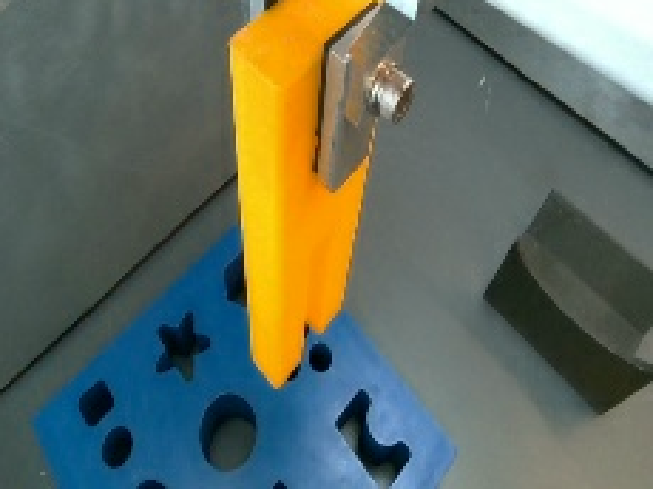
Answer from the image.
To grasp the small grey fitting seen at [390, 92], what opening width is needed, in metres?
Best guess: 0.012 metres.

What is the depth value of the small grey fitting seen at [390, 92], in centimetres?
About 11.4 centimetres from the camera.

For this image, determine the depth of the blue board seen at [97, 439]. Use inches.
It's 13.0 inches away.

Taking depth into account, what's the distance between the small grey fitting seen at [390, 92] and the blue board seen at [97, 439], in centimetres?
I get 30.9 centimetres.

